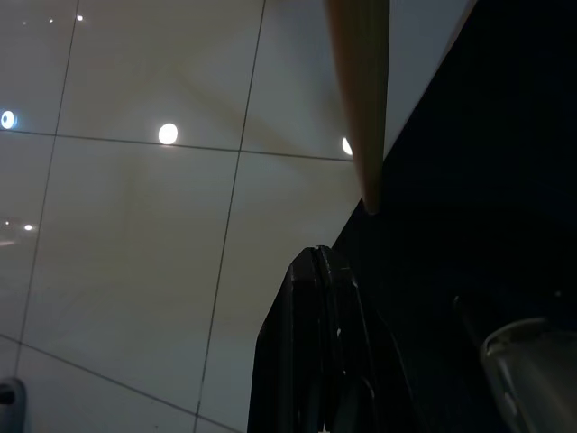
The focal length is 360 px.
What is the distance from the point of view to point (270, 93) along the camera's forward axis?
80.9 centimetres

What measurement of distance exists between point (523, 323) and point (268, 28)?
78.8 centimetres

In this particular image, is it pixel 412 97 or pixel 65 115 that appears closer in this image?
pixel 412 97

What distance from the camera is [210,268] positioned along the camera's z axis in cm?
82.6

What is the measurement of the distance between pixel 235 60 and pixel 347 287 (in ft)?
2.860

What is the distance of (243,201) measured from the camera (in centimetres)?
81.2

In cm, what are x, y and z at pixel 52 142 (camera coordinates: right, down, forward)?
(-69.7, -22.9, 103.3)

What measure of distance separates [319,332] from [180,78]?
937 mm

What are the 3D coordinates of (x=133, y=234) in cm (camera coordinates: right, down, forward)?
(-39.6, 3.6, 90.3)

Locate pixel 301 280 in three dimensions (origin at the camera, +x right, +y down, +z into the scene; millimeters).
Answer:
(3, 14, 84)

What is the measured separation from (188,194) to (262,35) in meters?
0.411

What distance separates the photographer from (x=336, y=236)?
721 millimetres

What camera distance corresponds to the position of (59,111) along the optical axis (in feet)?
3.372

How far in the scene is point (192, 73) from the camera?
0.879 m

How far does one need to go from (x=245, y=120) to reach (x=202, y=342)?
0.520 metres

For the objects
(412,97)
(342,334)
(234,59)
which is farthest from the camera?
(234,59)

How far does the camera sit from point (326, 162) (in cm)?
74.5

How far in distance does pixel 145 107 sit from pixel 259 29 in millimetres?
347

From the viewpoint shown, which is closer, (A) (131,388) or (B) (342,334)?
(B) (342,334)

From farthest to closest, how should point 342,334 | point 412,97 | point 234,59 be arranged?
point 234,59, point 412,97, point 342,334

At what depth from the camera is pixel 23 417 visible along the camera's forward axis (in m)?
0.969

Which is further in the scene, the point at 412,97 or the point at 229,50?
the point at 229,50

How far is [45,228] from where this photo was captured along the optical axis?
3.315 feet
